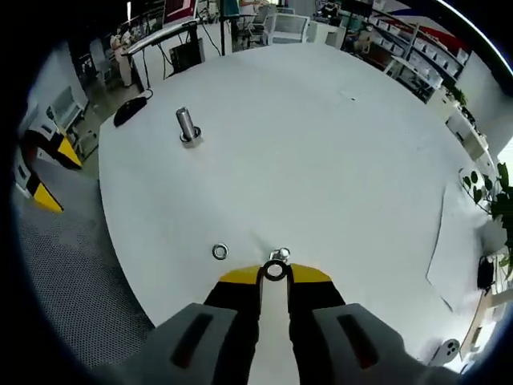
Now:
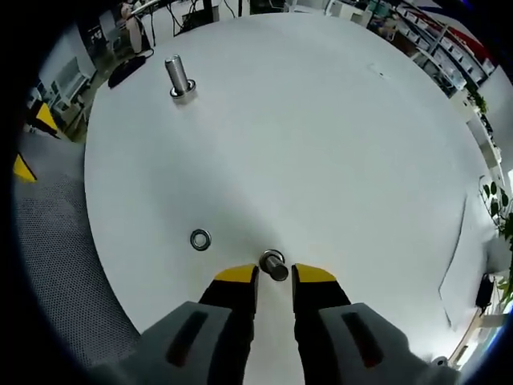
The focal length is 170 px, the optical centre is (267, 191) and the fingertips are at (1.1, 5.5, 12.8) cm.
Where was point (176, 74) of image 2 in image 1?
[185, 123]
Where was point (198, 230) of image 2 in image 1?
[218, 245]
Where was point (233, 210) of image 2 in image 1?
[242, 228]
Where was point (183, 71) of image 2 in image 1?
[190, 121]
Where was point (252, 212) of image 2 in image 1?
[256, 228]
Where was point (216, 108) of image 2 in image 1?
[219, 151]
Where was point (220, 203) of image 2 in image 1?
[231, 223]
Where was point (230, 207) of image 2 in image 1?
[239, 225]
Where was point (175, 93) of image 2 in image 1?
[185, 139]
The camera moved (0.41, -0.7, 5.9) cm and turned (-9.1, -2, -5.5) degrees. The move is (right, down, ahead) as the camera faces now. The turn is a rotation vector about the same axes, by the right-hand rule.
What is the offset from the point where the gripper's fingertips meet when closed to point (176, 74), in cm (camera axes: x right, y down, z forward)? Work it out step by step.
In image 1: (185, 123)
Lens distortion: too large to triangulate
Depth by eye ~ 14.2 cm
Right of the camera ~ -10.7 cm
Down from the camera ~ -13.8 cm
Offset = (right, down, depth) - fingertips = (-10.7, -13.8, 14.2) - (1.1, 5.5, 12.8) = (-11.8, -19.3, 1.4) cm
Between the fingers? no
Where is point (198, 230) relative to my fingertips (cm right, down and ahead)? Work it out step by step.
In image 1: (218, 245)
Lens distortion: small
With the camera's turn undone = (218, 245) rotated by (9.1, 2, 5.5) degrees = (222, 212)
Parallax in x = 222 - 198 = 24 px
Pixels from centre = 222 - 267 = -45 px
Depth = (focal length * move right - pixels from centre * move ahead) / parallax = (170 * 0.41 - (-45) * 5.9) / 24 = (69.7 - (-265.5)) / 24 = 335.2 / 24 = 14.0 cm
Right of the camera ~ -6.2 cm
Down from the camera ~ 3.5 cm
Offset = (right, down, depth) - fingertips = (-6.2, 3.5, 14.0) - (1.1, 5.5, 12.8) = (-7.3, -2.0, 1.2) cm
Between the fingers? no
